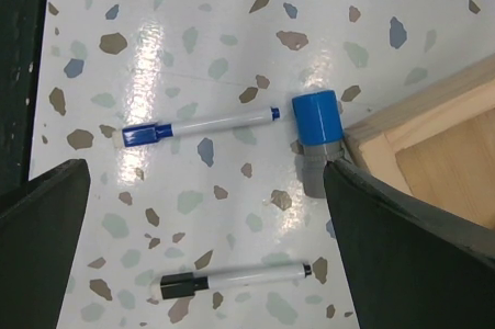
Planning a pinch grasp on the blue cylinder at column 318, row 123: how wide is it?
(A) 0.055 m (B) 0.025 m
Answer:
B
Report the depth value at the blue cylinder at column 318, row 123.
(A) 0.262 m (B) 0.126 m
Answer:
A
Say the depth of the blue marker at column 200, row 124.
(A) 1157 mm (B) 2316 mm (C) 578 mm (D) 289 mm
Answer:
D
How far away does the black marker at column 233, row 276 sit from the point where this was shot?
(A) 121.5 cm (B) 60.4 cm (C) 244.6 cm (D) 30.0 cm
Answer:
D
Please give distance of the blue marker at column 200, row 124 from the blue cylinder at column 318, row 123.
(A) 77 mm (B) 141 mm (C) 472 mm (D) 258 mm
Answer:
A
